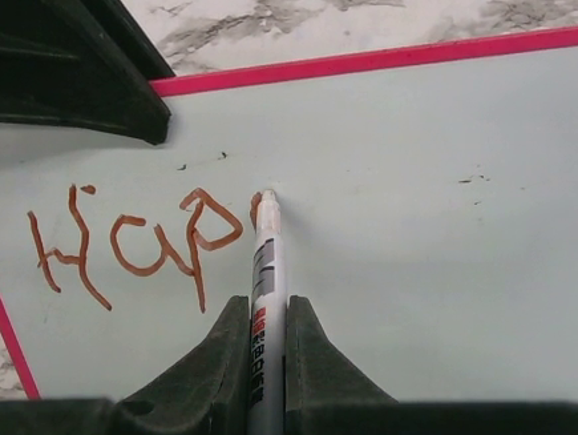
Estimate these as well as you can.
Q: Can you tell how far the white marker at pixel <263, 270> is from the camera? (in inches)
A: Approx. 6.0 inches.
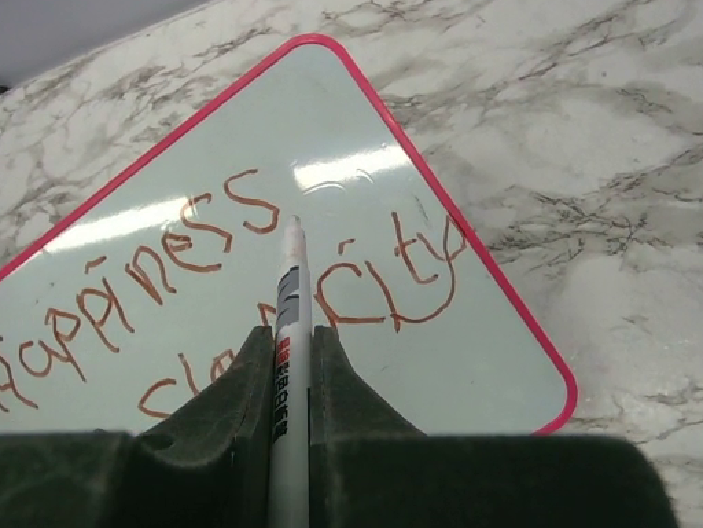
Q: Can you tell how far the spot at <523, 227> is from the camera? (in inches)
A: Approx. 16.0 inches.
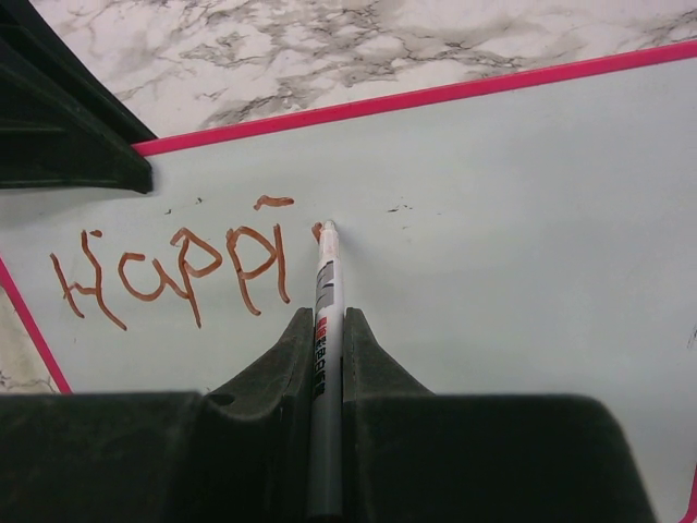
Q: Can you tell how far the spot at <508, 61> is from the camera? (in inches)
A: Approx. 15.0 inches.
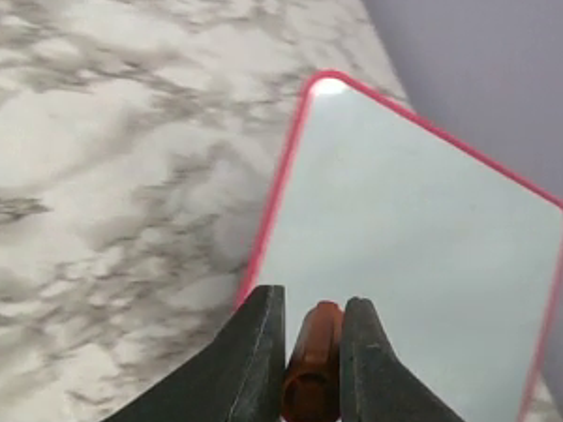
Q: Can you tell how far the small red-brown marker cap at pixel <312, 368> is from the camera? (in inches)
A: Approx. 5.0 inches.
